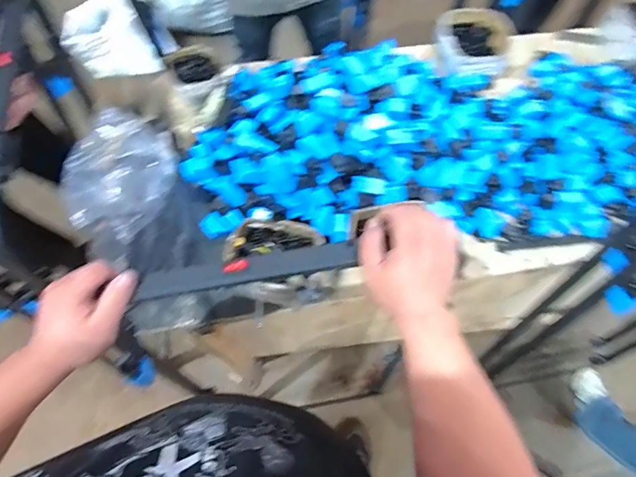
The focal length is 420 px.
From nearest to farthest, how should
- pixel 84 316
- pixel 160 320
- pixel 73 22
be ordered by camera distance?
pixel 84 316 < pixel 160 320 < pixel 73 22

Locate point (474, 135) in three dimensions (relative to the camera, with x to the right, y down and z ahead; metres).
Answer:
(0.322, -0.211, 0.860)

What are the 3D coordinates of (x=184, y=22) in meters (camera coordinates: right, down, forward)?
(-0.619, -1.005, 1.962)

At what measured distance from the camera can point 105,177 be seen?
0.856 meters

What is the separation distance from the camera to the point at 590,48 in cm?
109.0

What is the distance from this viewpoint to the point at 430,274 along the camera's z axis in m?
0.451

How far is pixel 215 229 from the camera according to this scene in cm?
82.4

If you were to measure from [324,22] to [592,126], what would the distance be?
0.794 m

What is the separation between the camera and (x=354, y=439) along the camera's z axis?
1345mm

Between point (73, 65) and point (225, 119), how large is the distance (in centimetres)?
33.3

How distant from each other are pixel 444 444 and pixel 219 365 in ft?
4.152

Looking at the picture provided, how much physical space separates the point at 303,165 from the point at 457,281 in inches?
14.95

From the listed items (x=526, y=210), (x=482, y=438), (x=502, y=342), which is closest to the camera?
(x=482, y=438)

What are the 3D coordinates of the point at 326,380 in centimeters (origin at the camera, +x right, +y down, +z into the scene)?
(2.9, 48.9, 144.7)

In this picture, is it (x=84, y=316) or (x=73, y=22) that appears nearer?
(x=84, y=316)

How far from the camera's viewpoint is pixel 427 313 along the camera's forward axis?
43.6 cm

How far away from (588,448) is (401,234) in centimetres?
136.3

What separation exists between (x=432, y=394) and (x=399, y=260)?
0.137 metres

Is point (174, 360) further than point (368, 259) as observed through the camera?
Yes

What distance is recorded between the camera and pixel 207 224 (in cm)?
82.5

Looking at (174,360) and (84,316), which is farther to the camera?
(174,360)

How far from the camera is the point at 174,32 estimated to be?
6.609ft

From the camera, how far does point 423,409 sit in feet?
1.342
